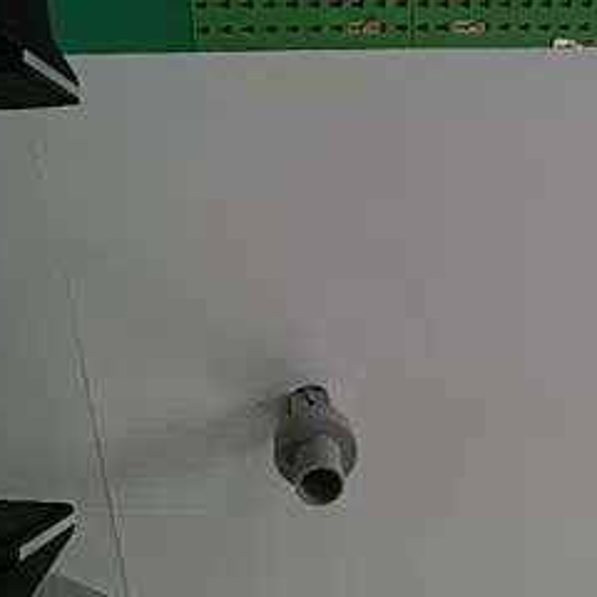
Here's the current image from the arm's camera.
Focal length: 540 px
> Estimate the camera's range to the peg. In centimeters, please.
39.0 centimetres
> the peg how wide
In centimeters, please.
6.5 centimetres
